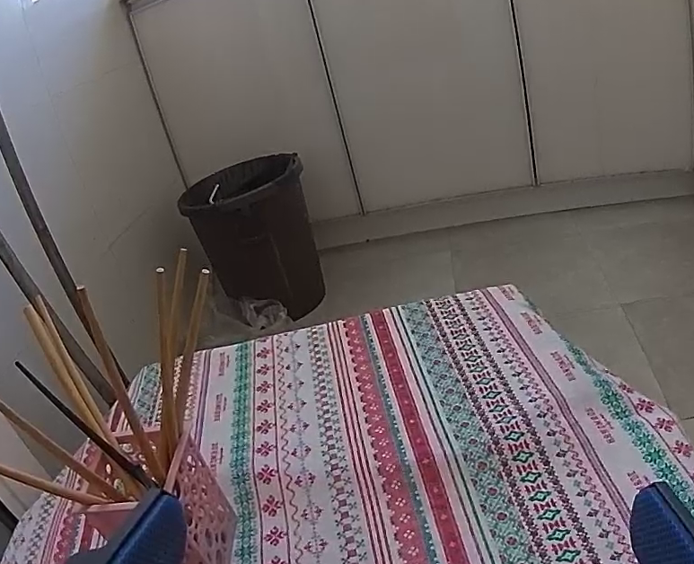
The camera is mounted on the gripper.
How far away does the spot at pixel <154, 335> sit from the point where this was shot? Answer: 1063 mm
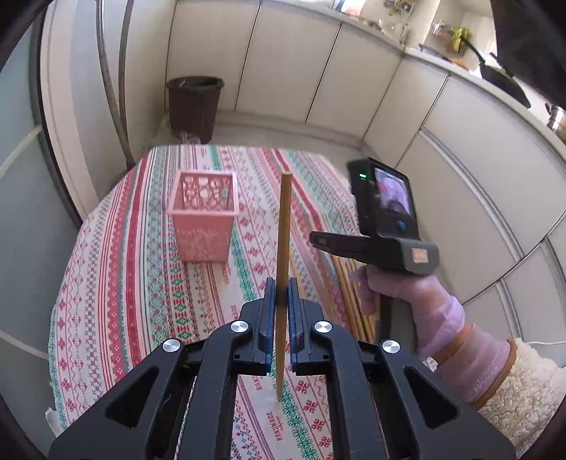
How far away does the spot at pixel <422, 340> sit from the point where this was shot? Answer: 153 mm
